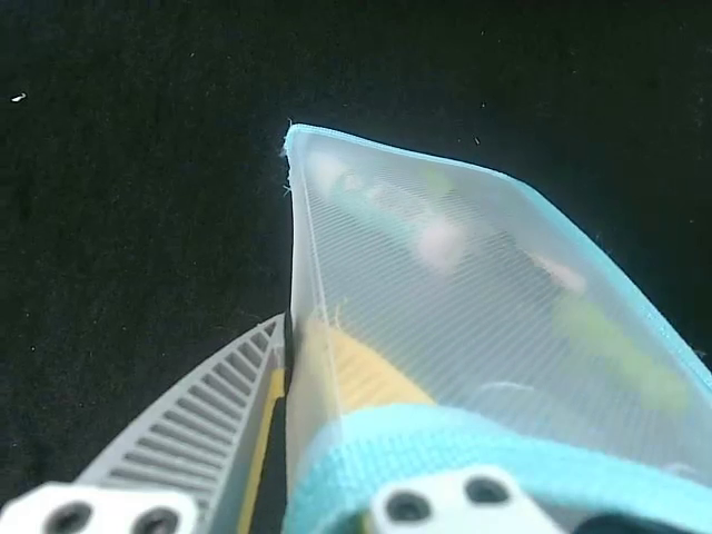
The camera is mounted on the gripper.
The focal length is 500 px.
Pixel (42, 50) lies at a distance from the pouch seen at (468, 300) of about 248 mm.
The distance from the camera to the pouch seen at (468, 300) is 204 mm.
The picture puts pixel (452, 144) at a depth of 269 mm.
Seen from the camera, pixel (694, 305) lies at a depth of 274 mm.
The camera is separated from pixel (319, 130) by 264 mm.
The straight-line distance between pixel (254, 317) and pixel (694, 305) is 237 mm.
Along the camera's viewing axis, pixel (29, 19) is 259 mm out.
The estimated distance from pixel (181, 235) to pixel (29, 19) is 137 mm.
